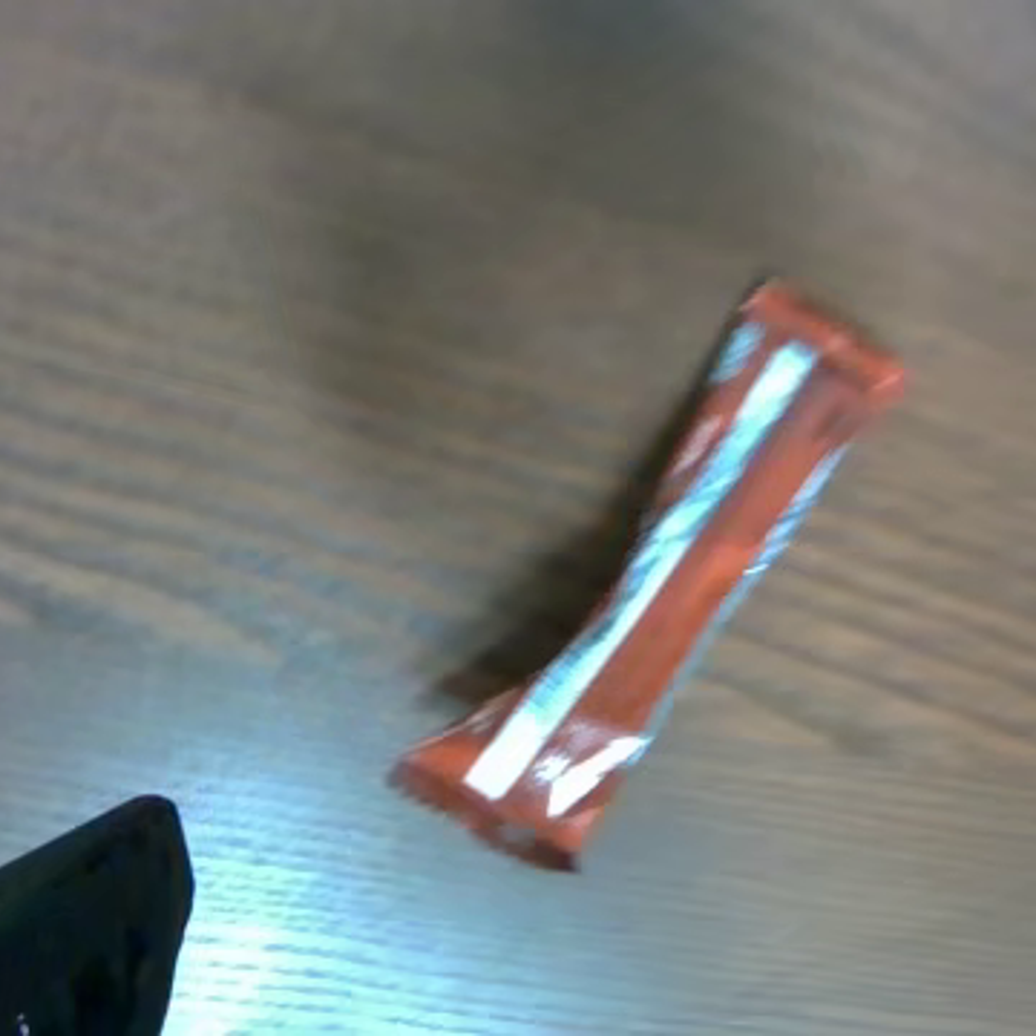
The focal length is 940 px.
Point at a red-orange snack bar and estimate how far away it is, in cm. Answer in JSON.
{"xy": [522, 766], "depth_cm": 22.7}
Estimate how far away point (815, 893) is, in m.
0.281
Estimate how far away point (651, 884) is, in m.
0.269
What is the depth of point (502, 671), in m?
0.260
